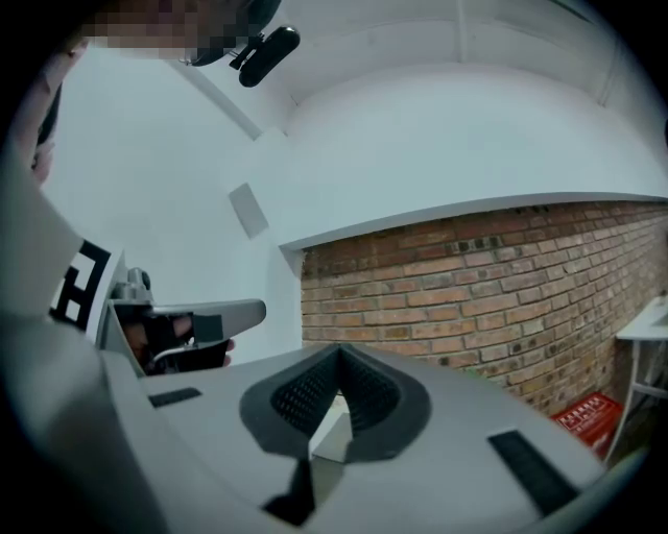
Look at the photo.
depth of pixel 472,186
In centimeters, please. 41.5 centimeters
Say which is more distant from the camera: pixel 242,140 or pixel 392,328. pixel 242,140
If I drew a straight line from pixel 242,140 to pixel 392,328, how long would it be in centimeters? 127.2 centimeters
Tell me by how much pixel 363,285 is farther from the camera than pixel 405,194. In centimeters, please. 13.7 centimeters
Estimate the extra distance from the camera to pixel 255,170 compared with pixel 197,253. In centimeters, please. 23.9 centimeters
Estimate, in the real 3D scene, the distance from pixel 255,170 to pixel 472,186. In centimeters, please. 100.1 centimeters
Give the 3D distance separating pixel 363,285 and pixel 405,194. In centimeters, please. 38.6 centimeters
